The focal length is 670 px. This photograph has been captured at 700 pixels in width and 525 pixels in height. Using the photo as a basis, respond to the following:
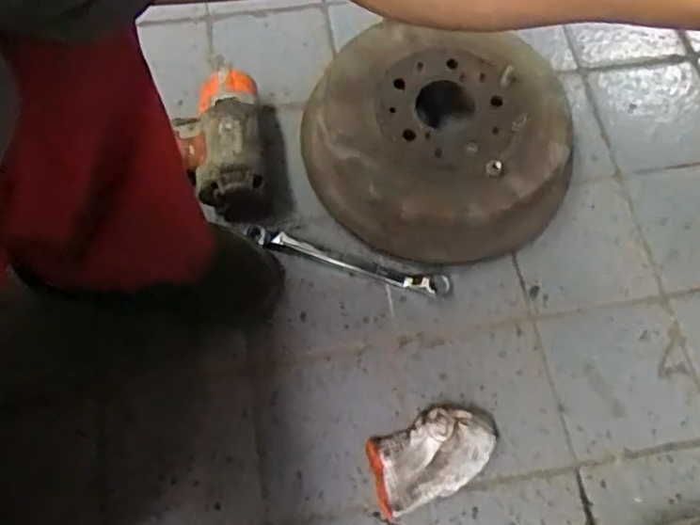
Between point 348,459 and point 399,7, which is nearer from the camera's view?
point 399,7

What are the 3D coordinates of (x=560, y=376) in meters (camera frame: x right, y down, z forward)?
(0.223, 0.121, 0.713)

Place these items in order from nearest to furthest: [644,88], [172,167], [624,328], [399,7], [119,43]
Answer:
[119,43] < [399,7] < [172,167] < [624,328] < [644,88]

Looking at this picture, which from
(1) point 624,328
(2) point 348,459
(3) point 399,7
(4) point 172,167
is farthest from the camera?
(1) point 624,328

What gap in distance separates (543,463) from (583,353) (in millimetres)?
132

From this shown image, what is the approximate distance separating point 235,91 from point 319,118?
0.326ft

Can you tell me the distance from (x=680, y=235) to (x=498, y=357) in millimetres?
264

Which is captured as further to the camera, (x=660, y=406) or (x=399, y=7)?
(x=660, y=406)

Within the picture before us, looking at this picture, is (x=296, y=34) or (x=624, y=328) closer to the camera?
(x=624, y=328)

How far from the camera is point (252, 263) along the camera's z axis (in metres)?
0.726

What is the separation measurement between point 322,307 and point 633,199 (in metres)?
0.396

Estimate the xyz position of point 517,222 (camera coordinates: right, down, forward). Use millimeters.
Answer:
(184, -44, 737)

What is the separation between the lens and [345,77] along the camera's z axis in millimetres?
765

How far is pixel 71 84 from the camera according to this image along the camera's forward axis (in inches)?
13.20

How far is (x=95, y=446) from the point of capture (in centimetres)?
66.7

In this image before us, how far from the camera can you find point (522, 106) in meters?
0.753

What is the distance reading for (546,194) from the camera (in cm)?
74.5

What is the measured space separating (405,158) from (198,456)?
37.1cm

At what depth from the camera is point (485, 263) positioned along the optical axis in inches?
29.77

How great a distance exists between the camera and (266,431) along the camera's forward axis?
67.1 cm

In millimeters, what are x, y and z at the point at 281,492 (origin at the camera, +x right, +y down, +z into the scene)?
(-65, 221, 644)

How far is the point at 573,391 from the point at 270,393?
0.317 metres

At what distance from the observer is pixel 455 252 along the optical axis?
0.731m
